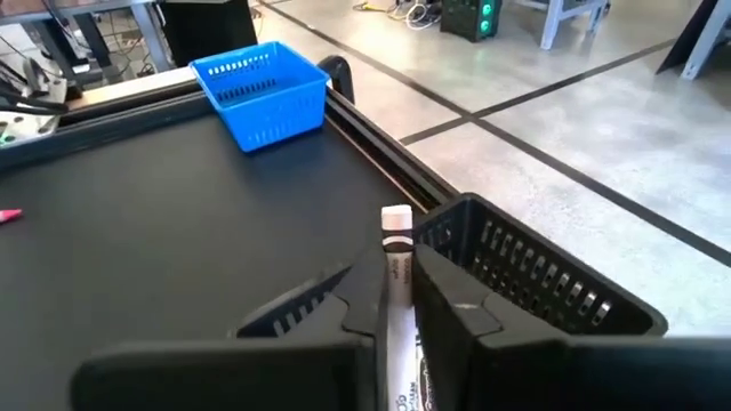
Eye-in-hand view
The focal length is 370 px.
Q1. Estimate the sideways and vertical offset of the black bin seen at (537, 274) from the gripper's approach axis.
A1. The gripper should go 8.1cm to the right and 4.8cm down.

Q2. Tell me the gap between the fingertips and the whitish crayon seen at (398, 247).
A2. Estimated at 1.0cm.

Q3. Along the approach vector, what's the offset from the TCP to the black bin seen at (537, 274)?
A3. Still 7.7cm.

